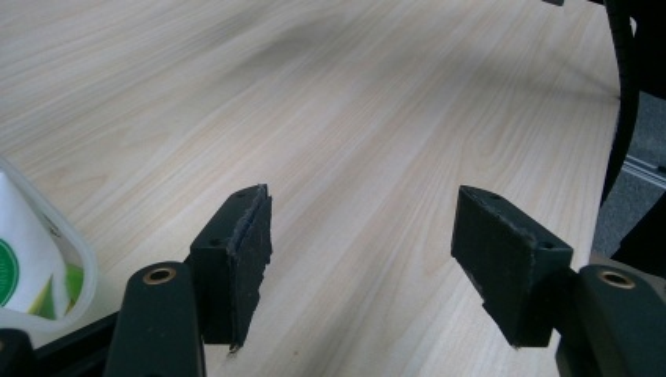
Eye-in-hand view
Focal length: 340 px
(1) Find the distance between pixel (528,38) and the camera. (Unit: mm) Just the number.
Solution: 310
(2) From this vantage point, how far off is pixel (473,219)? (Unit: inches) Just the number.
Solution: 3.7
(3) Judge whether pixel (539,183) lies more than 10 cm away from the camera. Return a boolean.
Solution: True
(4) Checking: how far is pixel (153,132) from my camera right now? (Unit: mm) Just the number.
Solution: 207
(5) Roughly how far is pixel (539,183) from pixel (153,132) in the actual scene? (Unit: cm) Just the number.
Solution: 23.7
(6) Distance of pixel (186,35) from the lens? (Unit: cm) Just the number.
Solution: 27.1
